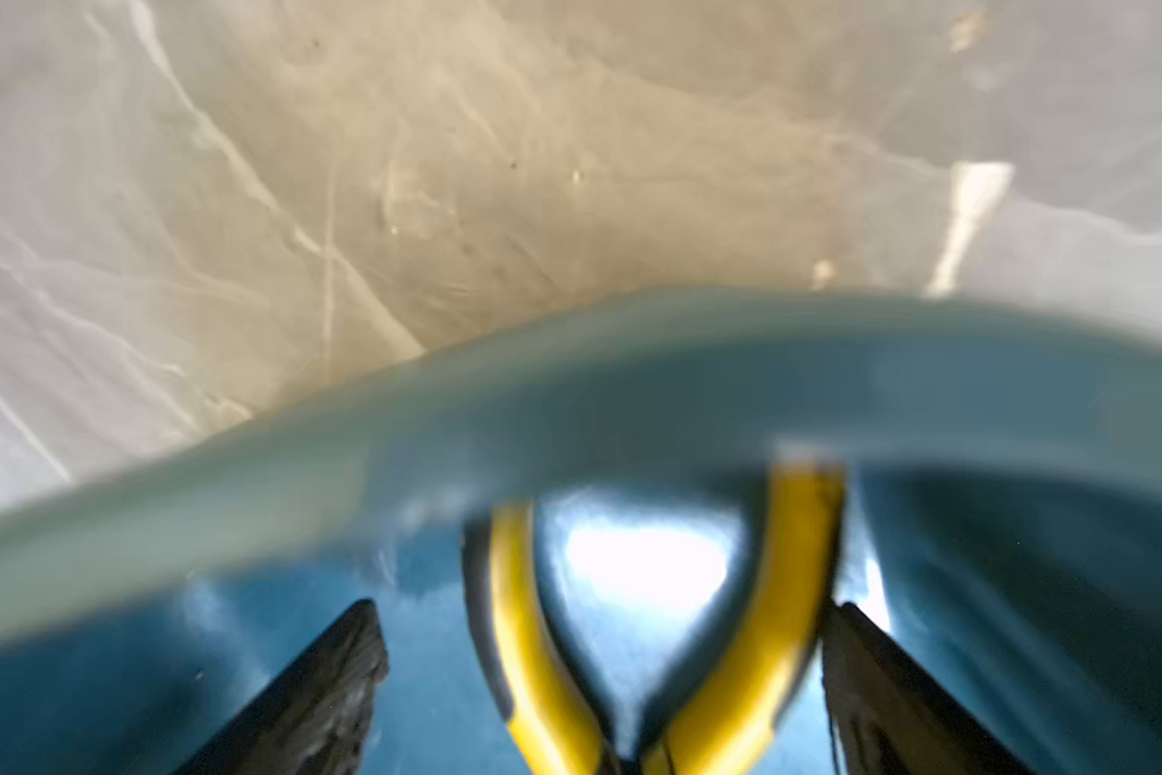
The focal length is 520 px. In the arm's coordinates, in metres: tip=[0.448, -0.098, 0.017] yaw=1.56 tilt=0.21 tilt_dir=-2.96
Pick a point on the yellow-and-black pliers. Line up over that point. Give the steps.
Yellow-and-black pliers: at (711, 743)
Going straight down, the gripper lands at: (596, 599)
Offset right in the picture ~ 0.020 m
Offset up in the picture ~ -0.011 m
Picture right, in the arm's axes = (cos(yaw), sin(yaw)) = (cos(1.56), sin(1.56)) = (0.011, 1.000)
Picture up, in the arm's axes = (-sin(yaw), cos(yaw)) = (-1.000, 0.011)
Move = offset right * picture right + offset up * picture up = 0.020 * (0.011, 1.000) + (-0.011) * (-1.000, 0.011) = (0.011, 0.020) m
New position = tip + move = (0.448, -0.098) + (0.011, 0.020) = (0.459, -0.078) m
Distance to move = sqrt(0.011**2 + 0.020**2) = 0.023 m
Already lined up (within 0.02 m)? 0.023 >= 0.02, so no
